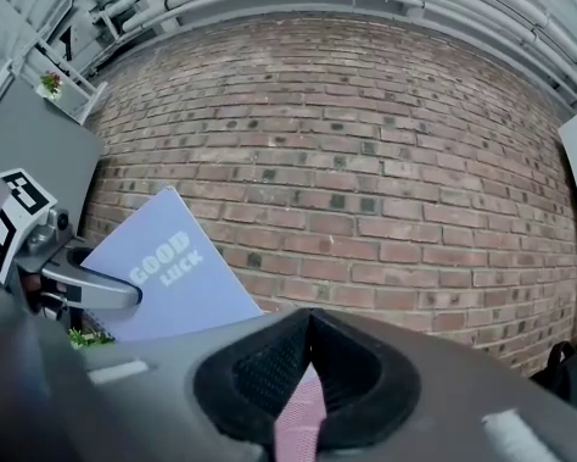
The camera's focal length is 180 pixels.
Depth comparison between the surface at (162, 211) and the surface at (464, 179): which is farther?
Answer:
The farther one is the surface at (464, 179).
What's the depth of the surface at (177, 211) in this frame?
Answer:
Close to 17.0 centimeters.
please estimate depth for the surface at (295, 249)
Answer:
Around 46.2 centimeters.
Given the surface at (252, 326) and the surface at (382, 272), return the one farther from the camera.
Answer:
I think the surface at (382, 272).
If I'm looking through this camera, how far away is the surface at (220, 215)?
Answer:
50.9 centimeters from the camera.
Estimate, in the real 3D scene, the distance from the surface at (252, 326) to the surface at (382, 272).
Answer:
Looks like 42.2 centimeters.
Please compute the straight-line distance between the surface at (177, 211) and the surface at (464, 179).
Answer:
It's about 70.8 centimeters.
